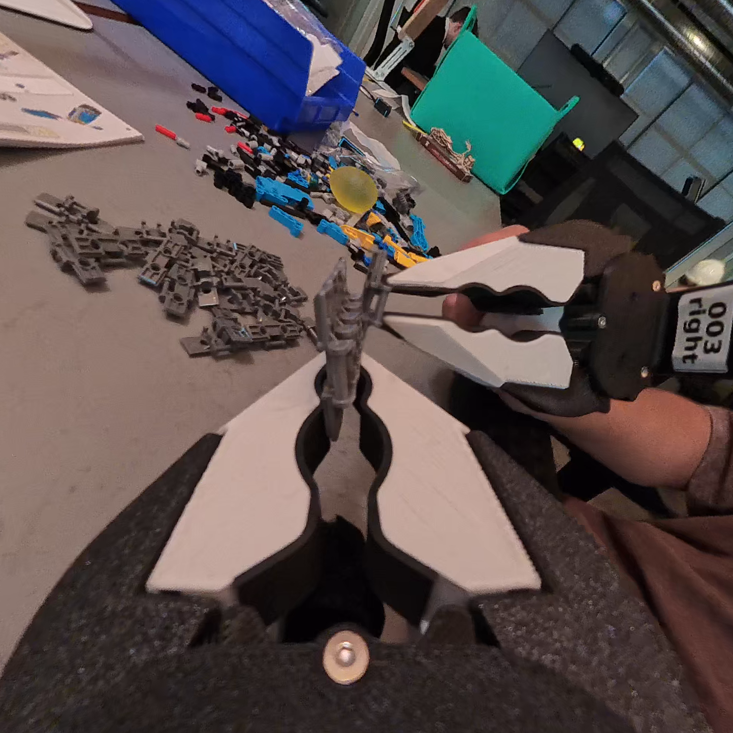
- What's the 3D distance the blue bin at <201, 25> to the green bin at <481, 120>? Reply in plain English.
- Measured point to point, the blue bin at <201, 25> and the green bin at <481, 120> are 1055 millimeters apart.
- What's the depth to the blue bin at <201, 25>? Reply in plain English.
- The blue bin at <201, 25> sits 477 millimeters from the camera.
- The loose grey links at <175, 268> or the green bin at <481, 120>: which one is nearer the camera? Reply in plain English.
- In the depth comparison of the loose grey links at <175, 268> and the green bin at <481, 120>, the closer one is the loose grey links.
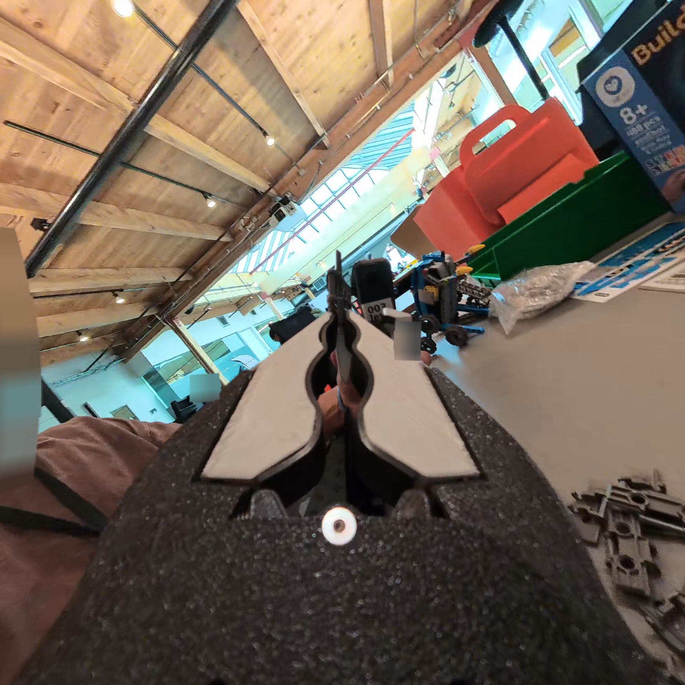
- What's the 3D distance the blue wheeled model at <441, 296> to the thin dark grey brick assembly at <337, 289>? Reply in plain English.
- Measured point to point, the blue wheeled model at <441, 296> and the thin dark grey brick assembly at <337, 289> are 394 millimeters apart.
- What's the depth to the surface at <677, 456>? Reply in plain English.
- The surface at <677, 456> sits 154 millimeters from the camera.
- The thin dark grey brick assembly at <337, 289> or the blue wheeled model at <441, 296>: which one is nearer the camera? Reply in plain English.
- In the depth comparison of the thin dark grey brick assembly at <337, 289> and the blue wheeled model at <441, 296>, the closer one is the thin dark grey brick assembly.
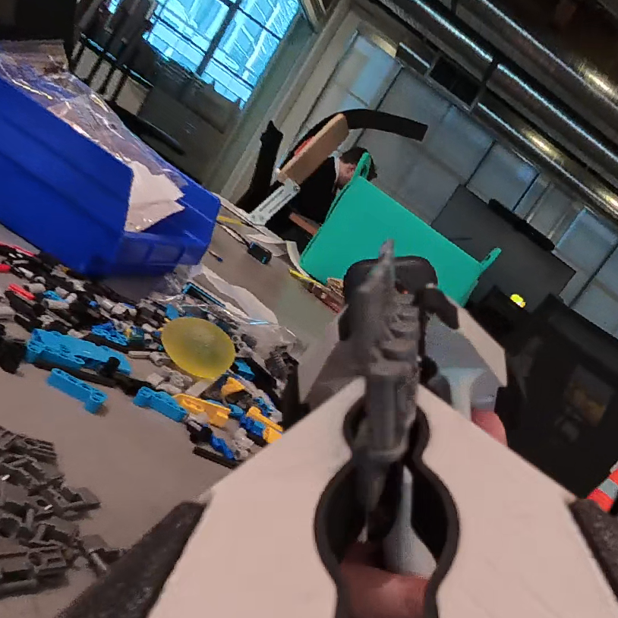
- What's the 3D distance the surface at <614, 376> to the surface at <402, 420>? Reply in plain English.
- Measured point to point, the surface at <614, 376> and the surface at <402, 420> are 1501 millimeters apart.
- What's the depth to the surface at <89, 381>? Reply in plain English.
- The surface at <89, 381> sits 399 millimeters from the camera.
- The surface at <302, 376> or the surface at <273, 134>: which one is nearer the camera? Reply in plain English.
- In the depth comparison of the surface at <302, 376> and the surface at <273, 134>, the closer one is the surface at <302, 376>.
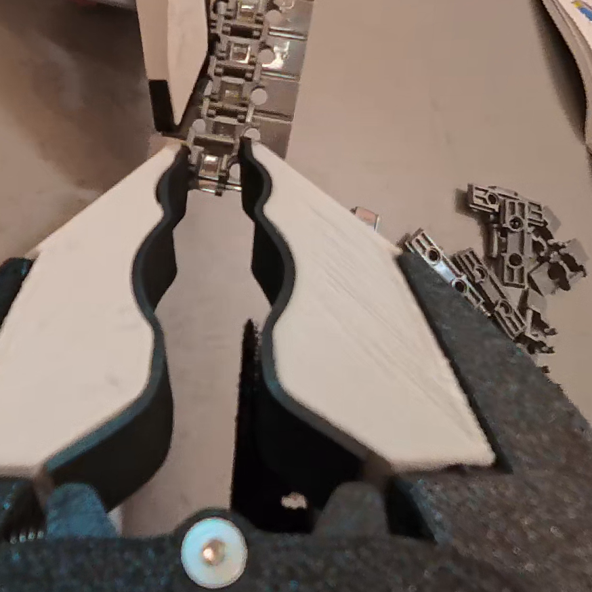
- What's the 3D distance the grey table at <379, 11> to the surface at <159, 50>? Reply in plain English.
- Measured point to point, the grey table at <379, 11> and the surface at <159, 50> are 149 millimeters apart.
- What's the depth to the surface at <568, 177>? Reply in plain English.
- The surface at <568, 177> sits 285 millimeters from the camera.
- The grey table at <379, 11> or the surface at <237, 389>: which one is nearer the camera? Reply in plain English.
- In the depth comparison of the grey table at <379, 11> and the surface at <237, 389>, the closer one is the surface at <237, 389>.
